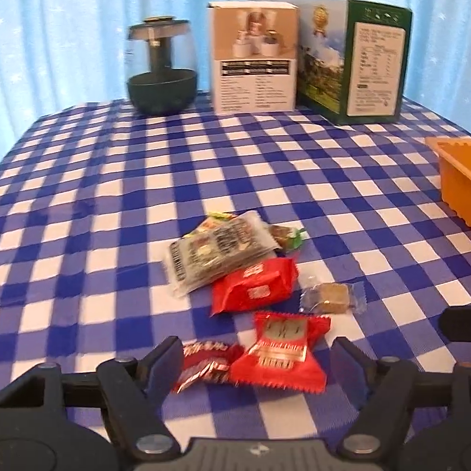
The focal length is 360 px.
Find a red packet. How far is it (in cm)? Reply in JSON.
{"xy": [254, 287], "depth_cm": 23.8}
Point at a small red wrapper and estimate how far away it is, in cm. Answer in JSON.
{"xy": [204, 367], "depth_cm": 20.0}
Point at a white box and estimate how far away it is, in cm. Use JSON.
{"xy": [254, 57], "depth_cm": 49.7}
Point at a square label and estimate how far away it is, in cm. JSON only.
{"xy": [282, 351], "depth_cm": 18.9}
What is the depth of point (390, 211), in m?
0.35
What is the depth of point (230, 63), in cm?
49.6
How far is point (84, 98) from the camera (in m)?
0.81
